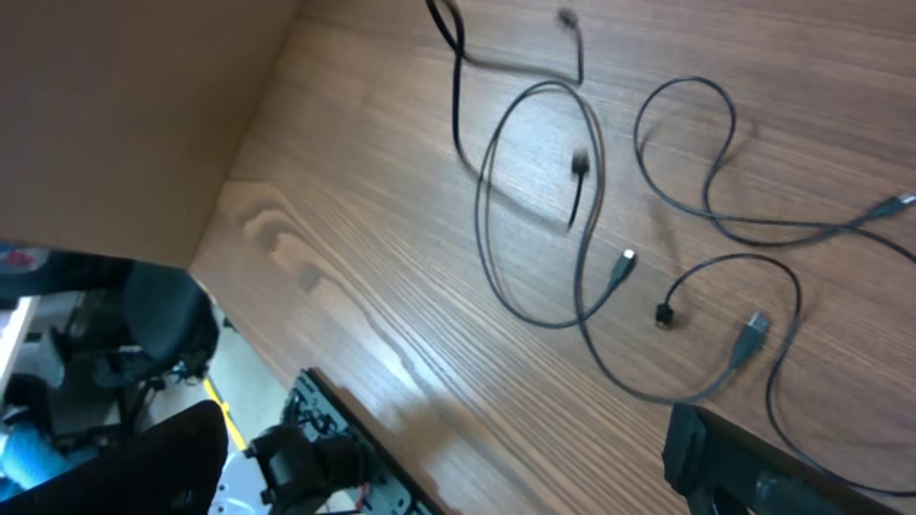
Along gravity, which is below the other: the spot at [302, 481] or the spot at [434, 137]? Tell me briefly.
The spot at [434, 137] is lower.
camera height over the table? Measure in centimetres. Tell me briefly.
The camera is at 47.0 cm.
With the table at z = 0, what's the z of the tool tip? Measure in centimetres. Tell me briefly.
The tips are 38.7 cm up.
